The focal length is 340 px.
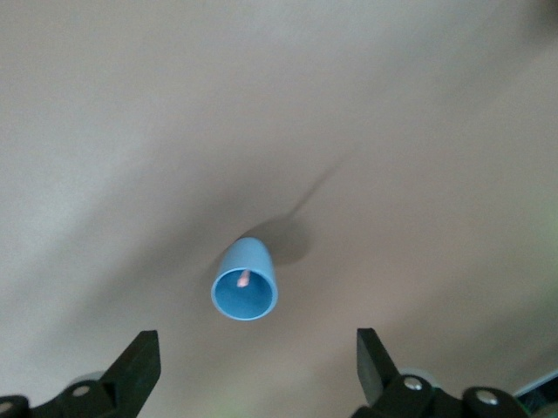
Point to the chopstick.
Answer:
(243, 279)

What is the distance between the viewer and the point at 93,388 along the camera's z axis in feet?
0.342

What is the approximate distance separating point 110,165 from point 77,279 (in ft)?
0.644

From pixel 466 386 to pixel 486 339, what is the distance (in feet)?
0.389

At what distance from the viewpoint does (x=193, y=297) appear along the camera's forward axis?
1.742 ft

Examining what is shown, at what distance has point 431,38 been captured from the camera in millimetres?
400

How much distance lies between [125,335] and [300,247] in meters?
0.328

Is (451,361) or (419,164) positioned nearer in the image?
(419,164)

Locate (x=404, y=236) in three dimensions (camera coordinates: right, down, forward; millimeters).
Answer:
(185, 39, 507)

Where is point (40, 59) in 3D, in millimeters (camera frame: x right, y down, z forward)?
(-279, -175, 388)

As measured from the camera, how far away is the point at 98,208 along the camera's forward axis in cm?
46.4

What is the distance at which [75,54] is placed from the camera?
38.8 centimetres

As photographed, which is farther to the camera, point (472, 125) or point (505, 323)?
point (505, 323)

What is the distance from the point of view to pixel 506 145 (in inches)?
18.02

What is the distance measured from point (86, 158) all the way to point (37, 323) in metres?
0.303

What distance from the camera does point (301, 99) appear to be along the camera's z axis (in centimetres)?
42.2

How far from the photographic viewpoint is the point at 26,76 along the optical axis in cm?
39.5
